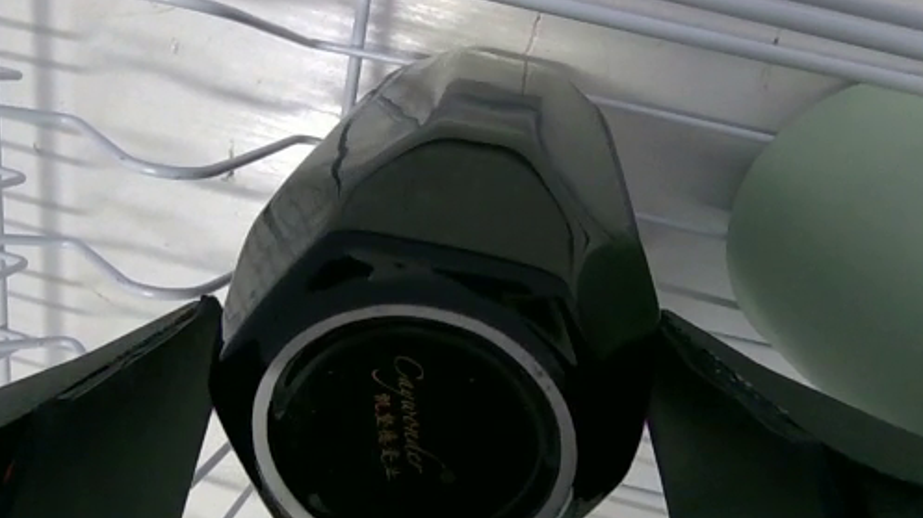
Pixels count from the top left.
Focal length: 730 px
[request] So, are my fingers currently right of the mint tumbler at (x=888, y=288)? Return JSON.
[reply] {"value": false}
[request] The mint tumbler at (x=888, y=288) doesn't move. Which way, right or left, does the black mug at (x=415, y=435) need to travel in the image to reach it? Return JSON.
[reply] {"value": "right"}
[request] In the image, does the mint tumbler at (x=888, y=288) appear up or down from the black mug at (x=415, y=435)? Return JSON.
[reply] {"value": "up"}
